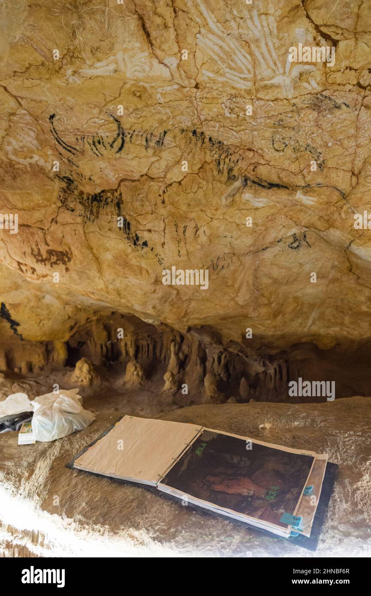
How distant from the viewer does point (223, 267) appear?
12.2ft

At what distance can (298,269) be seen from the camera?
3.60 metres

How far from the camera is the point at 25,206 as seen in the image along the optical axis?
141 inches

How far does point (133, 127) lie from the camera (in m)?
2.91

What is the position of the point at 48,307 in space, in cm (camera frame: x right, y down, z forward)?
(-187, 13, 523)

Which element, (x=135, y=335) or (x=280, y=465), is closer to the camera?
(x=280, y=465)

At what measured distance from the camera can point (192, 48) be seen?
2344 millimetres

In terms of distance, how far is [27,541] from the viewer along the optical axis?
7.55ft

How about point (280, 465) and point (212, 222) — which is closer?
point (280, 465)

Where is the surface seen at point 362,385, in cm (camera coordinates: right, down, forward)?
(211, 104, 458)

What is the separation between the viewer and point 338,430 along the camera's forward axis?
2.71 meters

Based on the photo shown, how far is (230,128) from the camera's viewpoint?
2.76 metres

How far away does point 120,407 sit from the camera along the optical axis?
5004mm

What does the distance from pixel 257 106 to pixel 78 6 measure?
1.23 meters

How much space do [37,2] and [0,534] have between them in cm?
322

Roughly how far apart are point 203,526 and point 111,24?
9.49 feet

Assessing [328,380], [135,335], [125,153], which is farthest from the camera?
[135,335]

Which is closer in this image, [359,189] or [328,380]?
[359,189]

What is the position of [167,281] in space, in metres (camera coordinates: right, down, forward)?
(-0.18, -0.17, 3.75)

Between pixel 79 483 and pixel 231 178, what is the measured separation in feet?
8.09

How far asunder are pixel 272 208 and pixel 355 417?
1755mm

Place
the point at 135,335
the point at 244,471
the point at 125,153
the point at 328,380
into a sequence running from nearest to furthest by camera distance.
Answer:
the point at 244,471, the point at 125,153, the point at 328,380, the point at 135,335

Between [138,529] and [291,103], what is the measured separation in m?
2.71
